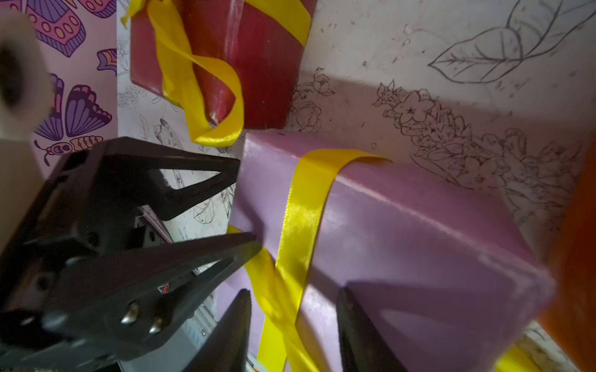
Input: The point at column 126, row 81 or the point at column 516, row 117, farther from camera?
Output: point at column 126, row 81
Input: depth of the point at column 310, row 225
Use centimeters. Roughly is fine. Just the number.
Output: 10
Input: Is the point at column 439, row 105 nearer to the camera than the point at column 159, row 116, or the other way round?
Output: point at column 439, row 105
